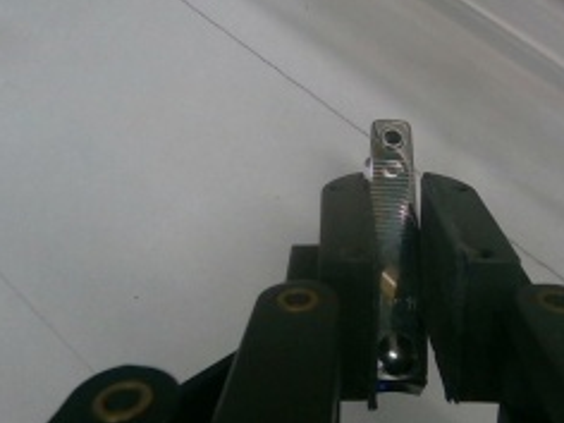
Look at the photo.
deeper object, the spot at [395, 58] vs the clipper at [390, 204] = the spot at [395, 58]
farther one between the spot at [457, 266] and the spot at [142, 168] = the spot at [142, 168]
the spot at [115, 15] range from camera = 17cm
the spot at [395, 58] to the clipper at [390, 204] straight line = 7cm
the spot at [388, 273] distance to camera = 9cm
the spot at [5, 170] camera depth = 16cm
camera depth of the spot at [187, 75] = 16cm
